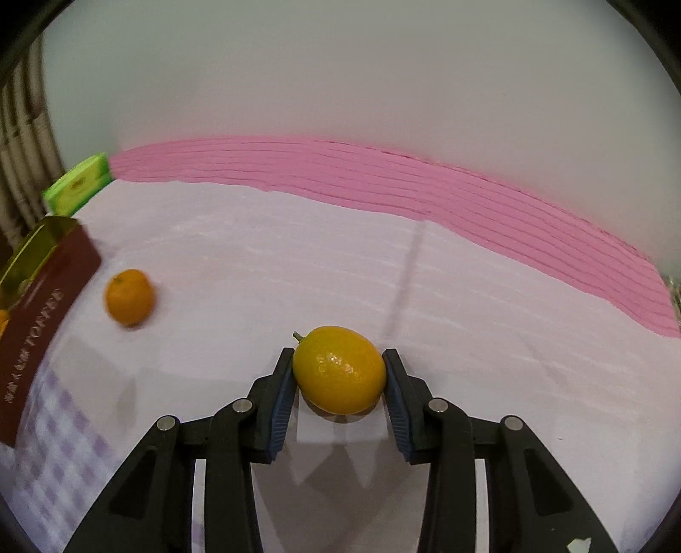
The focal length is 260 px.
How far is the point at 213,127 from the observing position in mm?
344

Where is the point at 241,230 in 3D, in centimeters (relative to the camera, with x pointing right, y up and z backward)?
(-7.7, 4.6, -19.7)

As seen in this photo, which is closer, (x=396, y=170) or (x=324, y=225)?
(x=324, y=225)

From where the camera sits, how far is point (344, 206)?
0.219 m

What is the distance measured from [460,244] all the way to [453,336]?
8.7cm

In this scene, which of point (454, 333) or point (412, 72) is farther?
point (412, 72)

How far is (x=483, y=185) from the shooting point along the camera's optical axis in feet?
0.849

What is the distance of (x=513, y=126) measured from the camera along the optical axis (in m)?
0.219

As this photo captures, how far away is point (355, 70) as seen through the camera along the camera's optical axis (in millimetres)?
237

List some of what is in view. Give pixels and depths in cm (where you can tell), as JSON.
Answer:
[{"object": "tin", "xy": [43, 297]}, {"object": "yellow fruit", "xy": [339, 369], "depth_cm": 9.4}, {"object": "white cloth", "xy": [298, 263], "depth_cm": 17.4}, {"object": "orange", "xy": [129, 297], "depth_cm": 12.1}, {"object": "green box", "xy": [79, 187]}]

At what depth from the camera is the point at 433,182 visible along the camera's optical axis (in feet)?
0.832

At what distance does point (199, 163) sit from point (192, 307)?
0.248 m

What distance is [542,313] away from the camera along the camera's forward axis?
0.496 ft

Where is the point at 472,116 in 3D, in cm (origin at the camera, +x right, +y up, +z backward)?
(16.0, 20.6, -23.3)

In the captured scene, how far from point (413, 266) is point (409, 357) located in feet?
0.222

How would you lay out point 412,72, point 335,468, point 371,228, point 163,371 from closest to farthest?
point 335,468
point 163,371
point 371,228
point 412,72

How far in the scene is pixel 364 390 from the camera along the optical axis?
9.4cm

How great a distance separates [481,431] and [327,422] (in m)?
0.069
